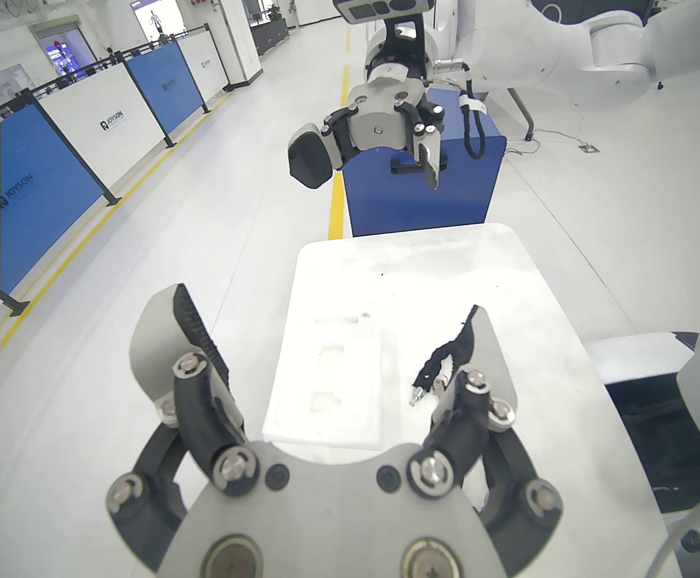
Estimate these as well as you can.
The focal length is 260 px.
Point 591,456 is zero centimetres above the tabletop.
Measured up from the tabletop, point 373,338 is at three centimetres.
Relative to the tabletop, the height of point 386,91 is forty-three centimetres.
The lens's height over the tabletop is forty-nine centimetres.
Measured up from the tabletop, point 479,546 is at forty-two centimetres.
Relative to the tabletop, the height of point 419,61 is forty-four centimetres.
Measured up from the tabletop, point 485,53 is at forty-four centimetres.
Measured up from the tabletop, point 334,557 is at forty-three centimetres.
